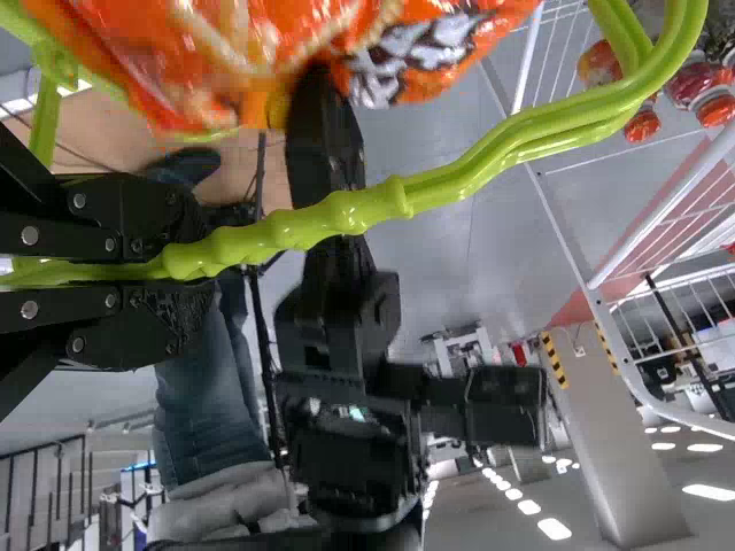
**Tell me the distance between the surface at (x=457, y=177) and the green basket handle seen at (x=379, y=206). A rough figure will do.**
~26 mm

**Tell me how far into the scene the green basket handle seen at (x=379, y=206) sits, measured from the camera. A rough figure will do.**
Roughly 142 mm from the viewpoint.

**Could you estimate how far the surface at (x=200, y=147) is from the camera? A rough figure will do.**
Looks like 1300 mm.

**depth of the surface at (x=326, y=505) relative to the surface at (x=436, y=184), how much more
A rough figure will do.**
Roughly 134 mm.

**Depth to the surface at (x=362, y=215), please. A rough figure will do.**
142 mm from the camera.

**How far is the surface at (x=115, y=110) to the surface at (x=200, y=147)? A rough figure will do.**
I'd say 237 mm.

**distance camera the surface at (x=275, y=234)
A rough figure will do.**
146 mm or so.

